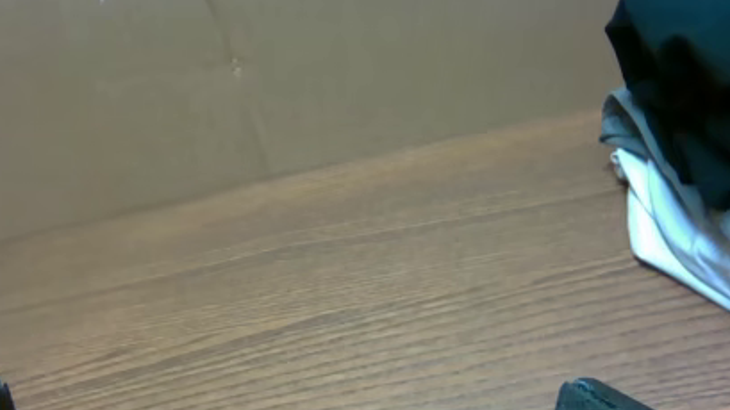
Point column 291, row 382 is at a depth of 35.9 cm.
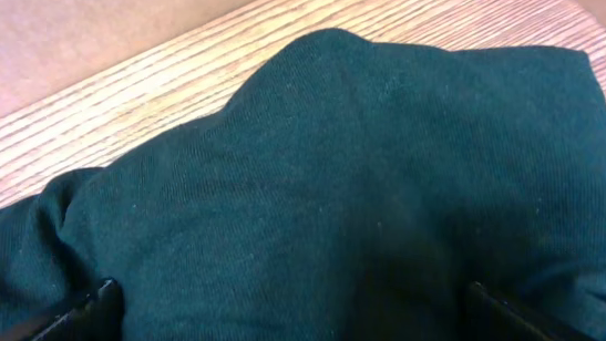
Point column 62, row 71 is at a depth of 24.3 cm.
